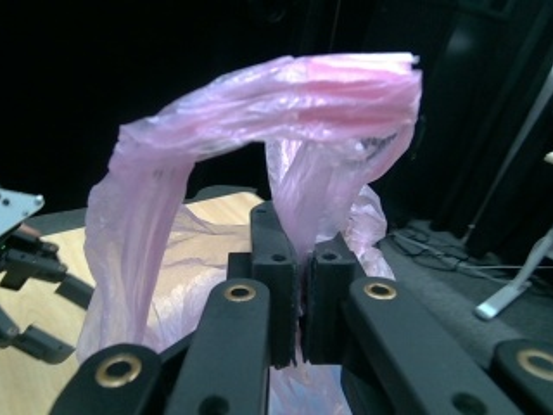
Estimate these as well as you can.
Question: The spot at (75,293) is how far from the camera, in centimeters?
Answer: 32.5 centimeters

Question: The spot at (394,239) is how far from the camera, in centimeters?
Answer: 213.3 centimeters

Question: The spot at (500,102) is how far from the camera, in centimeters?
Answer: 193.6 centimeters

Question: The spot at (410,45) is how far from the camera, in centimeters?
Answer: 165.2 centimeters

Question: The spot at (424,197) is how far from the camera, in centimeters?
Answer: 227.5 centimeters

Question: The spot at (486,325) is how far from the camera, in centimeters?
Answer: 167.3 centimeters

